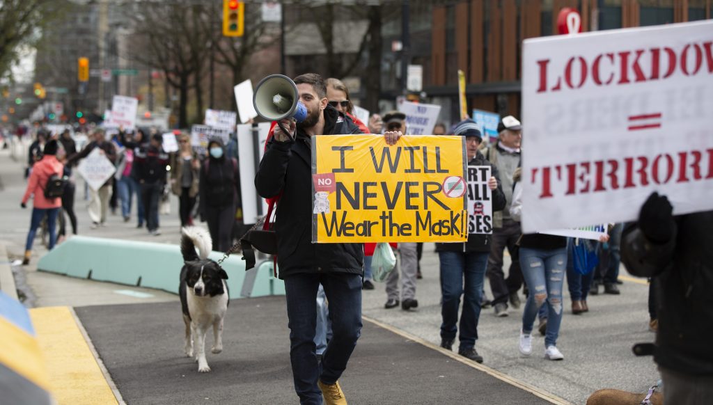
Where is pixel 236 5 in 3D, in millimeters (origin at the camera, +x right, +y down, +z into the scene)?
(-3062, -5032, 26719)

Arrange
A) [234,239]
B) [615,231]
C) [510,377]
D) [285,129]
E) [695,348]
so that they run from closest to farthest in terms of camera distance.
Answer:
[695,348] < [285,129] < [510,377] < [615,231] < [234,239]

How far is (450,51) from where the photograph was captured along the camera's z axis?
4622 cm

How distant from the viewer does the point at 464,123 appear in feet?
29.0

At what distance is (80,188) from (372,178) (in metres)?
31.8

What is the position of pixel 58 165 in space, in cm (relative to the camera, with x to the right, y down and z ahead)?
(-445, -56, 1562)

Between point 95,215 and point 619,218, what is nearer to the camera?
point 619,218

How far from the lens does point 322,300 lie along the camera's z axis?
755cm

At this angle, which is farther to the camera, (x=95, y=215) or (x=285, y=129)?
(x=95, y=215)

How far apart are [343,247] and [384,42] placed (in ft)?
176

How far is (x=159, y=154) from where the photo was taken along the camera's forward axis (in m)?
20.6

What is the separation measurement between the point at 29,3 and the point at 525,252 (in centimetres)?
3628

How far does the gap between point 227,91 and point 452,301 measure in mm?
60798

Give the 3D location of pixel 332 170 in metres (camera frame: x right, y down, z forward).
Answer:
(-0.14, -0.18, 5.89)

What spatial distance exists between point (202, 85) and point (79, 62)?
67.9 feet

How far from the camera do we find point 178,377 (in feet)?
25.4

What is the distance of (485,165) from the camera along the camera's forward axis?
855 centimetres

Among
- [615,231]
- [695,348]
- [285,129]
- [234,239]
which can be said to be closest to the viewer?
[695,348]

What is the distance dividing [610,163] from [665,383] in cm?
79

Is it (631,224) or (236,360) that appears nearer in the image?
(631,224)

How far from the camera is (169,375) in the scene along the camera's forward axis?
7.80m

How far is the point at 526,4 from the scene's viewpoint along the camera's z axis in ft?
129

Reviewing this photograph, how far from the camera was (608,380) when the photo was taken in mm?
7703
